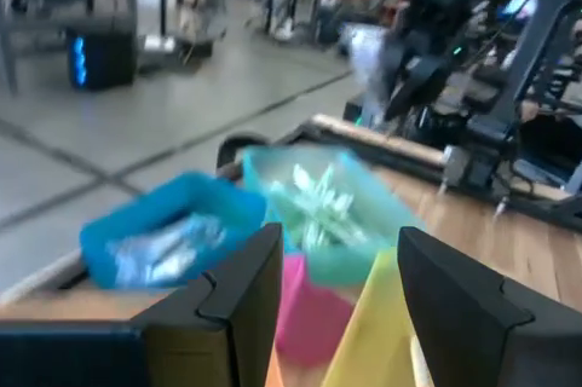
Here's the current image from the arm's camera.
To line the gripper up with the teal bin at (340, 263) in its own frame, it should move 2.8 cm right and 18.6 cm down.
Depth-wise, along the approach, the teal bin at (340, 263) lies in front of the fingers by 29.4 cm.
